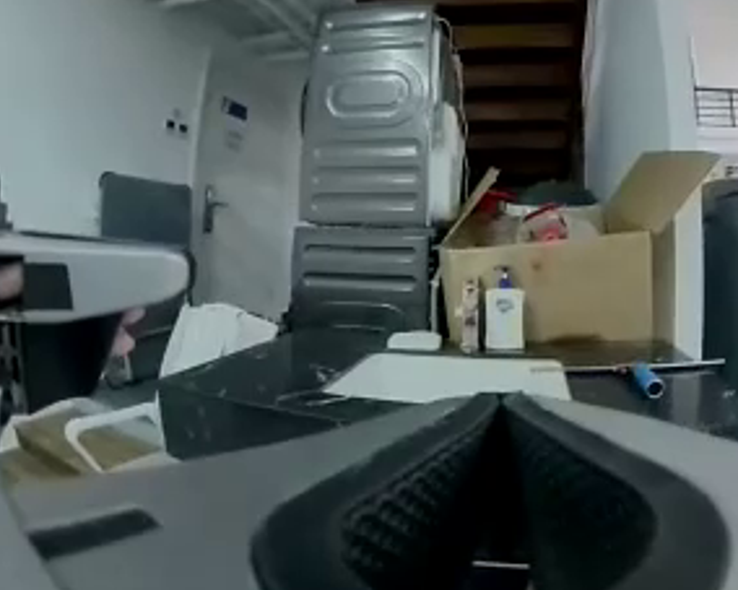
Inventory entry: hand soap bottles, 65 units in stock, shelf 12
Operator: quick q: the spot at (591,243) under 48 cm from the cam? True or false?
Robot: False
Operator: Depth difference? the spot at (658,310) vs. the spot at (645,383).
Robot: 50.7 cm
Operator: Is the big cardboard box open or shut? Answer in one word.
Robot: Open
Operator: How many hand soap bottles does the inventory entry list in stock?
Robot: 65 units
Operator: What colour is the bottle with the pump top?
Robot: The bottle is white with a dark blue pump top.
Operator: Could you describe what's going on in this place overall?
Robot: This looks like a cluttered indoor space seen from just behind a pair of dark, textured gripper fingers. A black surface holds a cardboard box, a couple of bottles and some other items, with tall grey metal panels behind it. There is a door on the left, and the underside of what looks like a staircase at the back.
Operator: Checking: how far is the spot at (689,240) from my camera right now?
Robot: 89.5 cm
